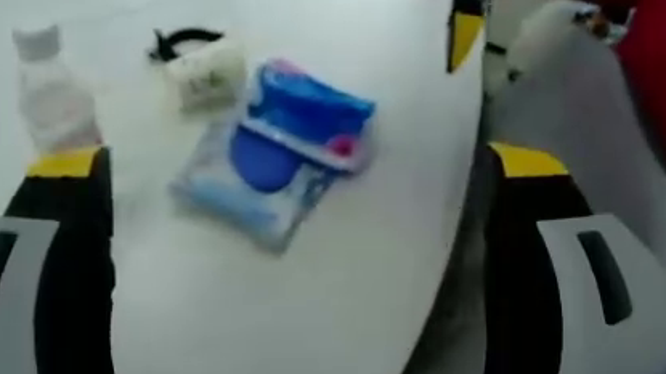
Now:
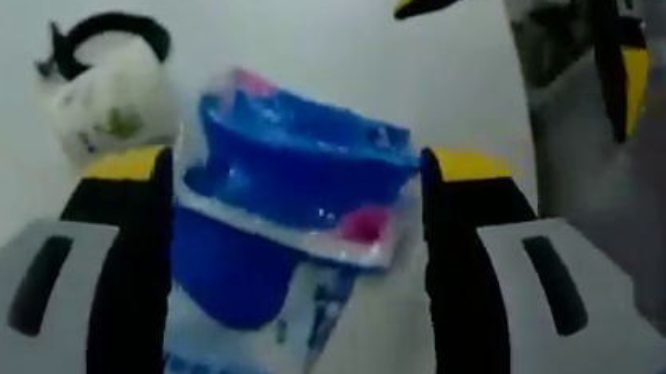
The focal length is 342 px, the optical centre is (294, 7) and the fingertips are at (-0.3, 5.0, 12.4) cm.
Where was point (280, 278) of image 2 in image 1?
[291, 168]
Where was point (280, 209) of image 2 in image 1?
[295, 130]
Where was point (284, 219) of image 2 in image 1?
[297, 136]
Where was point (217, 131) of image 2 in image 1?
[267, 85]
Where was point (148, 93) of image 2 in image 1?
[234, 65]
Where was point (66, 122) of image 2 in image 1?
[183, 75]
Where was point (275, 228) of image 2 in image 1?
[292, 141]
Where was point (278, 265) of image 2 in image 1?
[291, 161]
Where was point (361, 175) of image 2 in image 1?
[340, 115]
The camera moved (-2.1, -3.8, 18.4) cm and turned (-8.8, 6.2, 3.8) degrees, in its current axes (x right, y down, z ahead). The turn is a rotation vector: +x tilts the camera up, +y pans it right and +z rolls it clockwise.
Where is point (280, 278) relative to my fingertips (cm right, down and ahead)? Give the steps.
Match in image 1: (291, 168)
Lens distortion: too large to triangulate
Depth: about 14.2 cm
Right of the camera: about -0.8 cm
Down from the camera: about 14.8 cm
From the fingertips = (right, down, depth) - fingertips = (-0.8, 14.8, 14.2) - (-0.3, 5.0, 12.4) = (-0.5, 9.8, 1.8) cm
Between the fingers? no
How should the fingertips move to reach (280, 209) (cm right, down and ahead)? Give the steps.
Match in image 1: (295, 130)
Lens distortion: too large to triangulate
Depth: about 16.8 cm
Right of the camera: about -0.8 cm
Down from the camera: about 11.4 cm
From the fingertips = (right, down, depth) - fingertips = (-0.8, 11.4, 16.8) - (-0.3, 5.0, 12.4) = (-0.5, 6.4, 4.4) cm
Between the fingers? no
